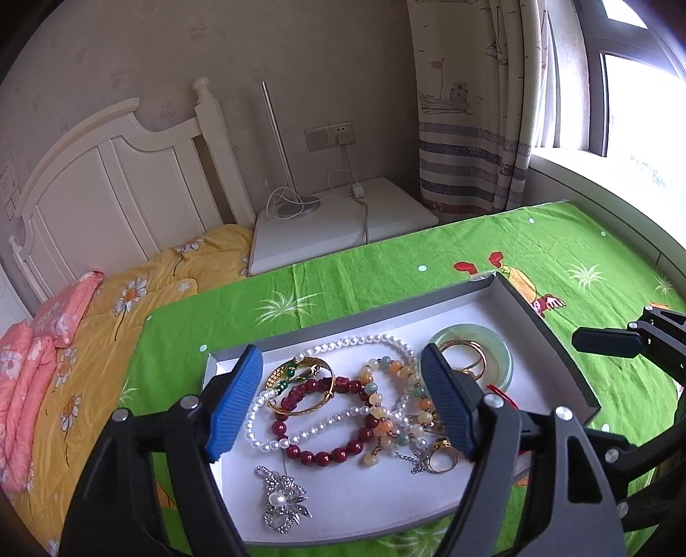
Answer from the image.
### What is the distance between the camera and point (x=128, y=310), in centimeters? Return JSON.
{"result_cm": 66.0}

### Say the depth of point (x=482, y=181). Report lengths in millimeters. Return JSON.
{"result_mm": 648}

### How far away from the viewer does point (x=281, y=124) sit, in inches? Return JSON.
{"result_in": 30.9}

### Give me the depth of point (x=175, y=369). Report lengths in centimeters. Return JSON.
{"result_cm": 24.7}

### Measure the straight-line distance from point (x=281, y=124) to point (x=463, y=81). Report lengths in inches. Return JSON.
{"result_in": 23.8}

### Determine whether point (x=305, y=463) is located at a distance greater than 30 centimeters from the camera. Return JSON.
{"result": false}

